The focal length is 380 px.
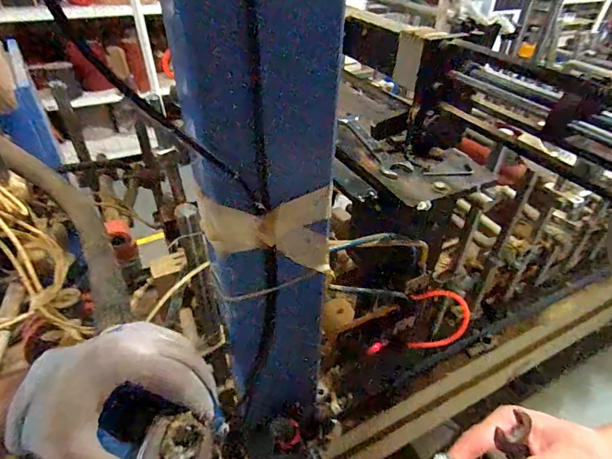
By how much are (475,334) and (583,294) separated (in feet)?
1.68

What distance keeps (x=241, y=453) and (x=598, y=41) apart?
1.67 metres

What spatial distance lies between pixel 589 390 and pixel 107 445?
1866mm

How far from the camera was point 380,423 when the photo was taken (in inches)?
37.87

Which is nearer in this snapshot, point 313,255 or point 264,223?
point 264,223

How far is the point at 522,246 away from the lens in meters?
0.91

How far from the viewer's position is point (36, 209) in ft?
2.26

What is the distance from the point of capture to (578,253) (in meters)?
1.08

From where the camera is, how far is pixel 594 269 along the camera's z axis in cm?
117.6

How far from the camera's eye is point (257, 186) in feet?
1.07

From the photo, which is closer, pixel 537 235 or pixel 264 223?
pixel 264 223

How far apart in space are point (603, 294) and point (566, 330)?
0.555 ft

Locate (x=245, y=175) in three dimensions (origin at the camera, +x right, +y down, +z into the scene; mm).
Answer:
(-50, -45, 319)

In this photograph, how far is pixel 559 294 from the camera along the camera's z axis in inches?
44.45

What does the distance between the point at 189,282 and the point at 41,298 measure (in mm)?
308

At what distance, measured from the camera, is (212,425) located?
25.3cm

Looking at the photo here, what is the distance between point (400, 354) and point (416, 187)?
429 millimetres

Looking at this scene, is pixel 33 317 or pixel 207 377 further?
pixel 33 317

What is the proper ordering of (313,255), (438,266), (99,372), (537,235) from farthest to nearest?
1. (537,235)
2. (438,266)
3. (313,255)
4. (99,372)

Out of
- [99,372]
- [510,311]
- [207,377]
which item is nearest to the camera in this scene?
[99,372]

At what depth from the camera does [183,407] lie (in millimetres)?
238

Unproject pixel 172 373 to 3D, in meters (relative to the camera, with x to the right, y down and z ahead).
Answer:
(-0.084, 0.090, 0.239)

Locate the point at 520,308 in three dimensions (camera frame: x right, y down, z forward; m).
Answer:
(0.618, 0.226, 1.082)
